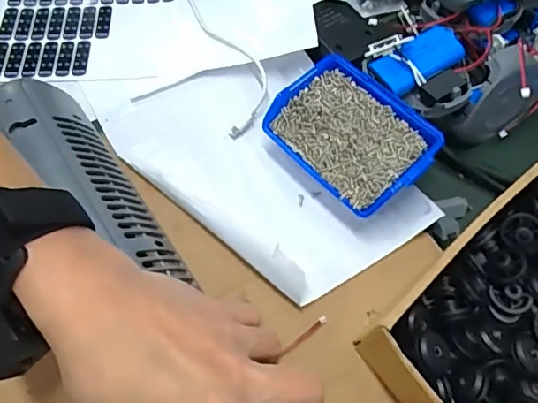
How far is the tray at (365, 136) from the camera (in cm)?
38.2
